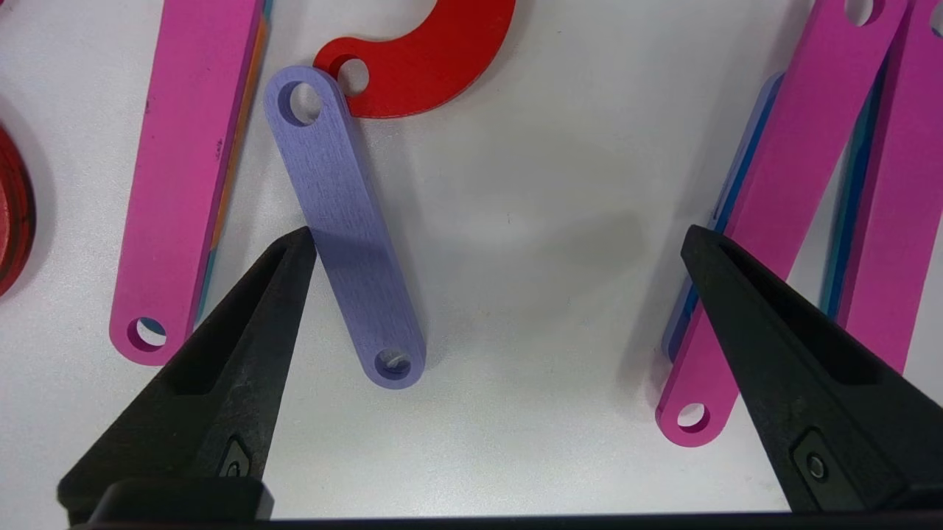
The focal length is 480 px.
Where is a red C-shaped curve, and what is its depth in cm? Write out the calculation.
Position in the image: (428, 65)
Edges: (413, 29), (442, 104)
Apparent span = √((442 - 413)² + (104 - 29)²) = 80 px
Actual span ≈ 1.9 cm
Depth = focal length × actual span / apparent span = 480 × 1.9 / 80 = 11.4 cm
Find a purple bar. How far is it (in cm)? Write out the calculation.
Position in the image: (345, 227)
Edges: (291, 66), (411, 384)
Apparent span = √((411 - 291)² + (384 - 66)²) = 340 px
Actual span ≈ 8.8 cm
Depth = focal length × actual span / apparent span = 480 × 8.8 / 340 = 12.4 cm
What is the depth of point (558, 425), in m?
0.146
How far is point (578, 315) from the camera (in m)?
0.138
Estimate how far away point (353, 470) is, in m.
0.147
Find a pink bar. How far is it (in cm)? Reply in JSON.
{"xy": [188, 170], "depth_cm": 11.5}
